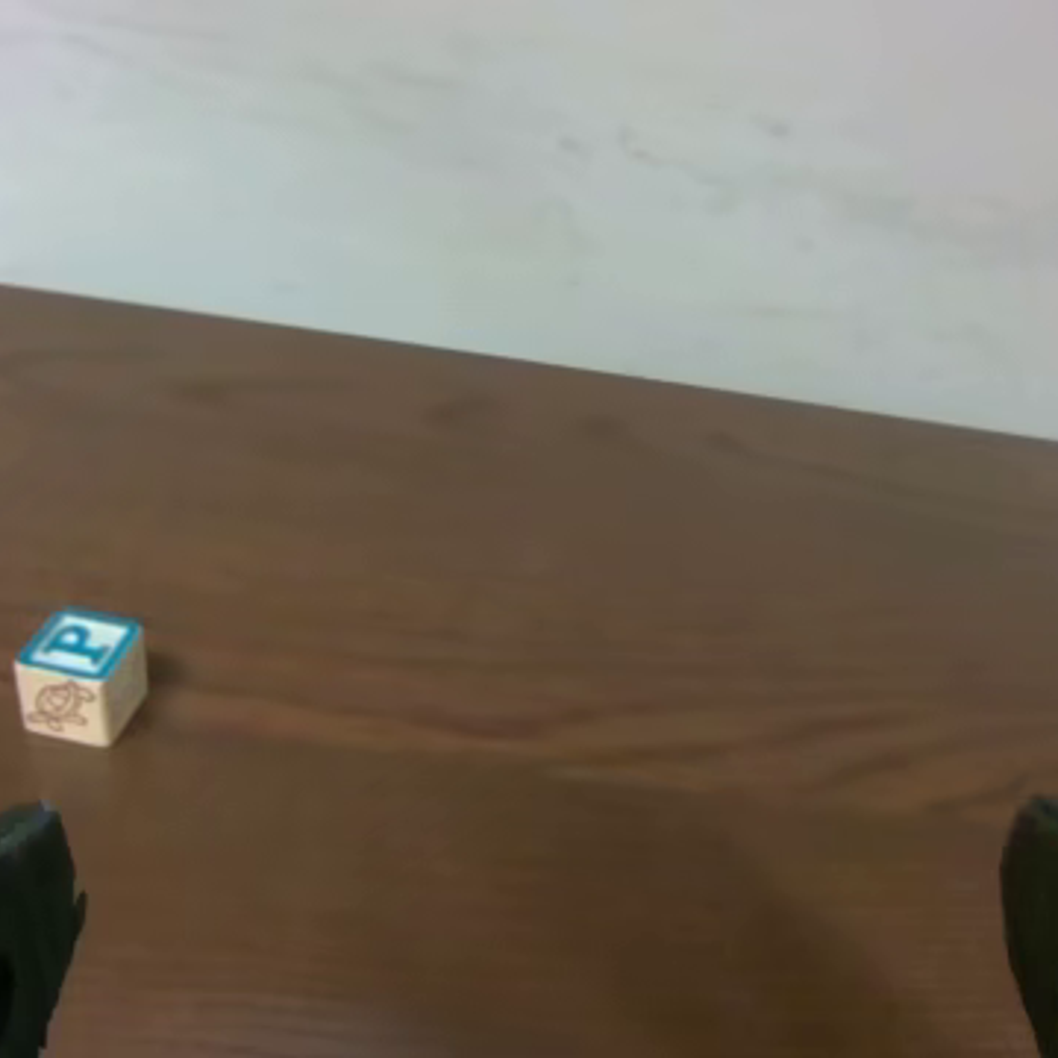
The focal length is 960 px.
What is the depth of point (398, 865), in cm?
29.4
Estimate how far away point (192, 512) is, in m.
0.429
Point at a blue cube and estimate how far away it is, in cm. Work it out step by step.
Location: (80, 674)
Opposite edges: (13, 665), (149, 688)
Span in pixels = √((149 - 13)² + (688 - 665)²) = 138 px
Actual span ≈ 4.4 cm
Depth = focal length · actual span / span in pixels = 960 · 4.4 / 138 = 30.6 cm
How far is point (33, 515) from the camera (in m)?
0.408
